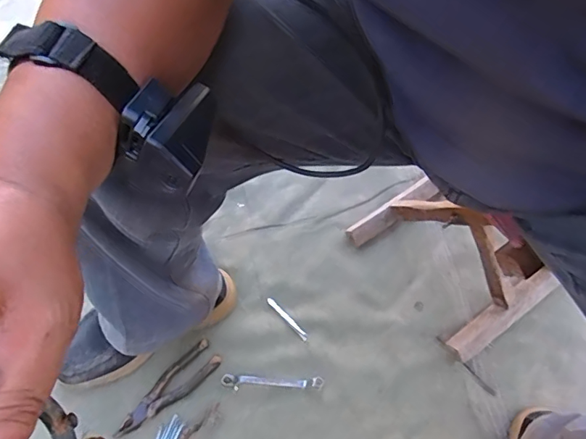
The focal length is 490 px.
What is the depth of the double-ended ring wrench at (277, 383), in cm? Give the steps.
Edges: (220, 381), (322, 385)
Actual size across the line of sight: about 14.5 cm
Size in pixels = sqrt((322 - 220)^2 + (385 - 381)^2) = 102 px
Depth = focal length * actual size / size in pixels = 490 * 14.5 / 102 = 69.7 cm
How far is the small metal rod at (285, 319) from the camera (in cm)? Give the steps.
Edges: (267, 298), (307, 340)
Actual size across the line of sight: about 8.8 cm
Size in pixels = sqrt((307 - 267)^2 + (340 - 298)^2) = 58 px
Depth = focal length * actual size / size in pixels = 490 * 8.8 / 58 = 74.3 cm
